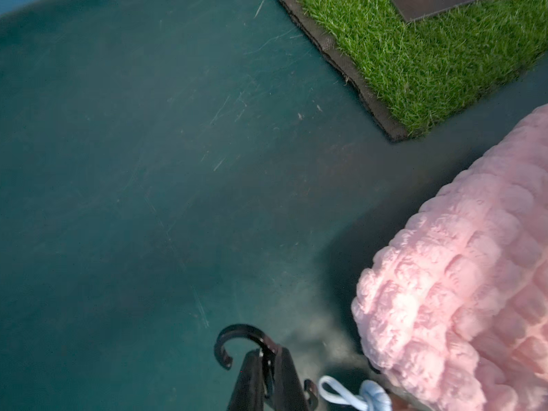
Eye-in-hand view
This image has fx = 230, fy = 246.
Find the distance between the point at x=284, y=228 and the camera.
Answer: 0.209 m.
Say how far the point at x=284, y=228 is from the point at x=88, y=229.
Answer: 0.170 m.
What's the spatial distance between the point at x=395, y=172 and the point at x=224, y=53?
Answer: 0.209 m.
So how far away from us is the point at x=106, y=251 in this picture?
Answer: 0.191 m.
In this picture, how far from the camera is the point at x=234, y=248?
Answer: 0.201 m.
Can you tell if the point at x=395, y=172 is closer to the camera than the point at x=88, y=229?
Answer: No.
